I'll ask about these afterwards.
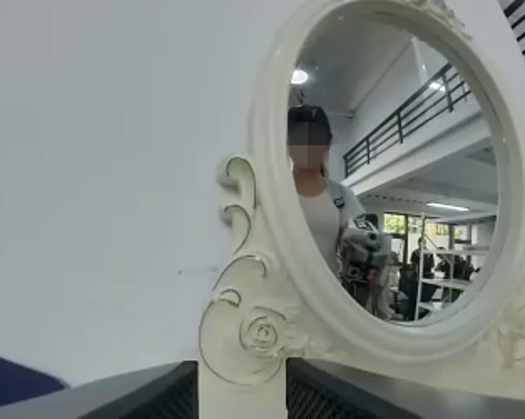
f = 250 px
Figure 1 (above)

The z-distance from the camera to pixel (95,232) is 342 millimetres.
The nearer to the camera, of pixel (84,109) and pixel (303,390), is pixel (303,390).
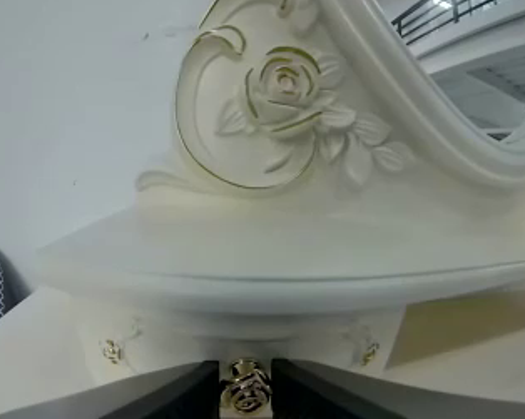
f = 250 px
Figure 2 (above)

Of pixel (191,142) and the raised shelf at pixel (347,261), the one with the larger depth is pixel (191,142).
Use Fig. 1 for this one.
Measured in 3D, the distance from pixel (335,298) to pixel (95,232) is 362 millimetres.
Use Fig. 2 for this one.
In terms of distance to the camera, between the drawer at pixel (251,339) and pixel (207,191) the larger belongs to pixel (207,191).
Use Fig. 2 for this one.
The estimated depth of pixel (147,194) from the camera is 195 millimetres.
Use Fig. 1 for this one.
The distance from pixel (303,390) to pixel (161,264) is 315 millimetres.
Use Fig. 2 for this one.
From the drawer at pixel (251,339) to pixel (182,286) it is 43 millimetres.
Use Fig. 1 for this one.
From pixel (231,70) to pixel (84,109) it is 254 millimetres.
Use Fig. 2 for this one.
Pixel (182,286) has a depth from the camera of 77 millimetres.
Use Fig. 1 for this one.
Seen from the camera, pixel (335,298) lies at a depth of 305 millimetres.
